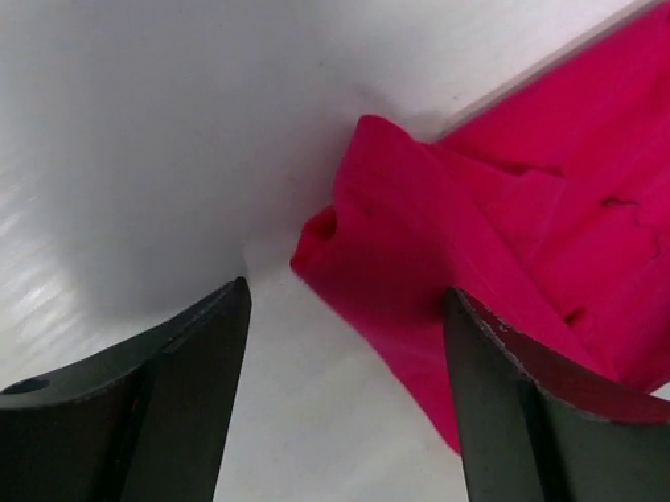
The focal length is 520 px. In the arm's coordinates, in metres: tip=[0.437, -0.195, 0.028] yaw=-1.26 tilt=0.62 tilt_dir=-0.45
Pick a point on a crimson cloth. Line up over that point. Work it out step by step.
Crimson cloth: at (609, 208)
Going straight down, the gripper lands at: (339, 289)
Error right in the image: about 0.115 m
Error up in the image: about 0.005 m
Image right, in the arm's axes = (cos(yaw), sin(yaw)) = (cos(-1.26), sin(-1.26)) = (0.306, -0.952)
Image up, in the arm's axes = (-sin(yaw), cos(yaw)) = (0.952, 0.306)
Move = error right * image right + error up * image up = 0.115 * (0.306, -0.952) + 0.005 * (0.952, 0.306) = (0.040, -0.108) m
New position = tip + move = (0.437, -0.195) + (0.040, -0.108) = (0.477, -0.303) m
Distance to move = sqrt(0.040^2 + (-0.108)^2) = 0.115 m
Already lined up (within 0.02 m)? 0.115 >= 0.02, so no
